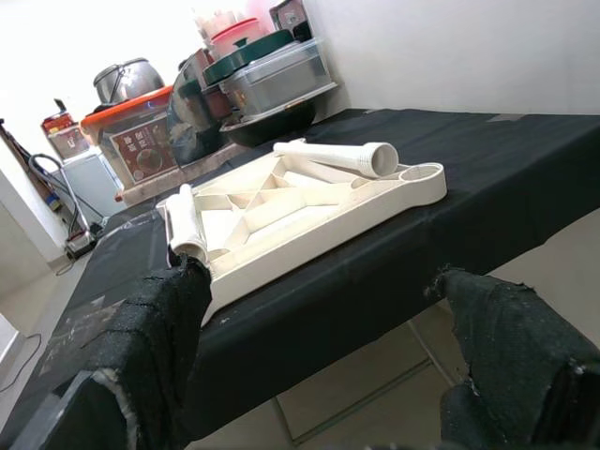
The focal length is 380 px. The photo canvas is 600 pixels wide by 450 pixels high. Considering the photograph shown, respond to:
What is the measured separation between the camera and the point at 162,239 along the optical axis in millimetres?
747

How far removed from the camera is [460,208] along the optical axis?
0.472m

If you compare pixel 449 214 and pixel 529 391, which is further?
pixel 449 214

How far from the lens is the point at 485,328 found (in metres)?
0.086

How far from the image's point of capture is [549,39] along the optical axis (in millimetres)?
595

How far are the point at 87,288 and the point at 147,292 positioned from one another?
67.5cm

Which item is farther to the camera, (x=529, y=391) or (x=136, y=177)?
(x=136, y=177)

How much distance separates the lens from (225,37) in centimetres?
145.6

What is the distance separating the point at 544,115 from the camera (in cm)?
62.4

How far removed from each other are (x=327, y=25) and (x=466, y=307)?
1.189 metres

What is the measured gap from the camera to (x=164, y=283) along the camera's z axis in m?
0.087

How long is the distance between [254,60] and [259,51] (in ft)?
0.099

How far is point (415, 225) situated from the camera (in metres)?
0.465

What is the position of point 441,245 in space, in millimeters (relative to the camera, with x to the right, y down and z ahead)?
(164, 23, 469)

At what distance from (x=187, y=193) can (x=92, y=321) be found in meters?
0.346

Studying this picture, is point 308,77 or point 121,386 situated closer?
point 121,386

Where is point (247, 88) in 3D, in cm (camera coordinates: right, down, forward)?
(-17.2, -41.0, 113.9)

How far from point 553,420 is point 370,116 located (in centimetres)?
104.2

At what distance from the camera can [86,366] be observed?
2.48 inches

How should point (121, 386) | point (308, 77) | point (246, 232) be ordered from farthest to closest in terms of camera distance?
point (308, 77)
point (246, 232)
point (121, 386)

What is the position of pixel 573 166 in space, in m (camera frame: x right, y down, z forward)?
(0.357, -0.081, 0.513)

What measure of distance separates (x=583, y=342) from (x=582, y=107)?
68.7 cm

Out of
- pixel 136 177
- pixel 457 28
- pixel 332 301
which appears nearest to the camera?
pixel 332 301
